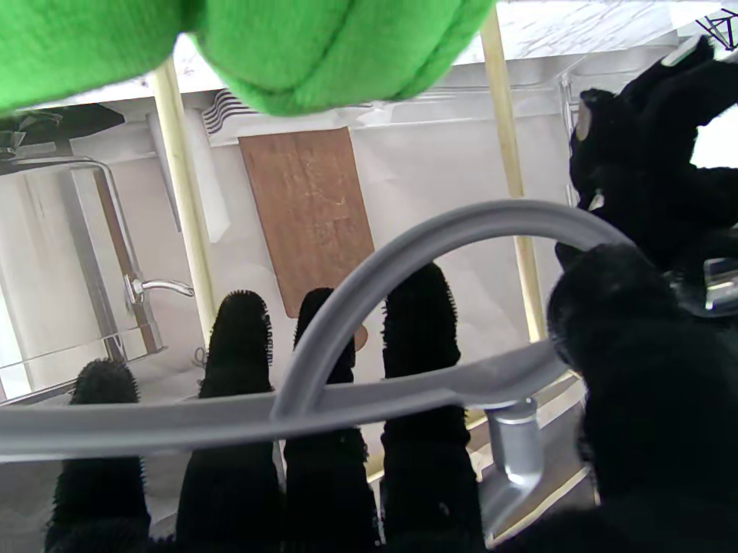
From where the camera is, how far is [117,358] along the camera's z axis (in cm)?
43.3

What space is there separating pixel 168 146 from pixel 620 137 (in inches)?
9.04

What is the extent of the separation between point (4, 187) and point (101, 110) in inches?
5.09

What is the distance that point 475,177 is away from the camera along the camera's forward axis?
73.5cm

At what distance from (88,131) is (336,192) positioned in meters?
0.307

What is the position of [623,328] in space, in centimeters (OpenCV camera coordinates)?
(4.0, 0.8, 7.0)

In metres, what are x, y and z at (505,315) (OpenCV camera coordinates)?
(0.231, 0.067, 0.750)

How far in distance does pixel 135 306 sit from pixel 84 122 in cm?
21.1

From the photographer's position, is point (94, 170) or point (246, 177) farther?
point (246, 177)

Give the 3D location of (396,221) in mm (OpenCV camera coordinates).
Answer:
(38, -81, 637)

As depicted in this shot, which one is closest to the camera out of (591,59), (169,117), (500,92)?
(169,117)

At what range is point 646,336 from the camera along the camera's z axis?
0.069m

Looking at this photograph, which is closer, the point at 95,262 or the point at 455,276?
the point at 95,262

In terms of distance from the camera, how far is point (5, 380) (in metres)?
0.387

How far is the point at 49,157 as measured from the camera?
420mm

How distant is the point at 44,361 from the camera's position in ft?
1.320

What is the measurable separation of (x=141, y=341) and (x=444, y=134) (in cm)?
54.5

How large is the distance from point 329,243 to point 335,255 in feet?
0.059

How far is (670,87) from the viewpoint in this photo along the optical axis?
152 millimetres

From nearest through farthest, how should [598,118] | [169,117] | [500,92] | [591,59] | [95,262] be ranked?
1. [598,118]
2. [169,117]
3. [500,92]
4. [95,262]
5. [591,59]

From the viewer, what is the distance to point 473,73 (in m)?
0.739

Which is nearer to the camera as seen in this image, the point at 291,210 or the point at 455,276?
the point at 291,210

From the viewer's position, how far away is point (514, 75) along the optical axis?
2.565 ft
